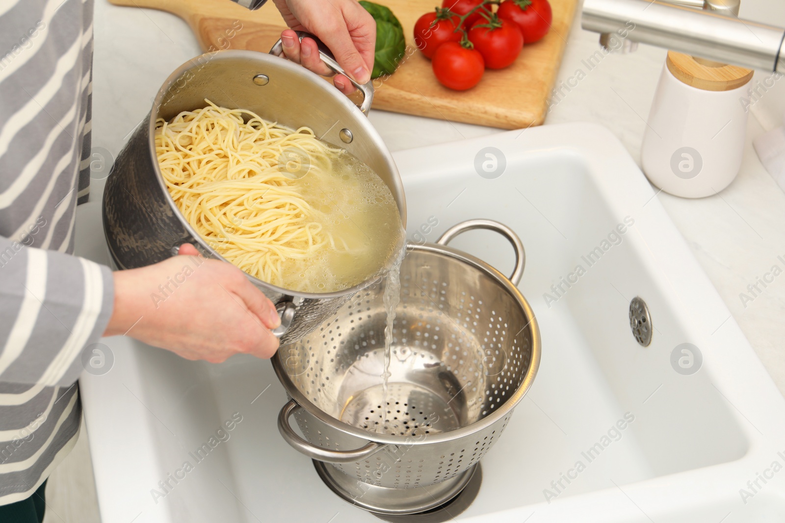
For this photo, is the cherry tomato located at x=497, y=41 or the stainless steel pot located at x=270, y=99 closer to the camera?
stainless steel pot

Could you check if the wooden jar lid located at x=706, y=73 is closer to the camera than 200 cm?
yes

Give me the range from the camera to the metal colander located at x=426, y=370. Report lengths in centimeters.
97.6

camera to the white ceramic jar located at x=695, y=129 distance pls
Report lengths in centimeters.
91.7

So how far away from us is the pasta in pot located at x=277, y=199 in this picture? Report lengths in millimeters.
840

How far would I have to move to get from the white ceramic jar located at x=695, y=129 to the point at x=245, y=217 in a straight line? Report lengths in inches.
16.1

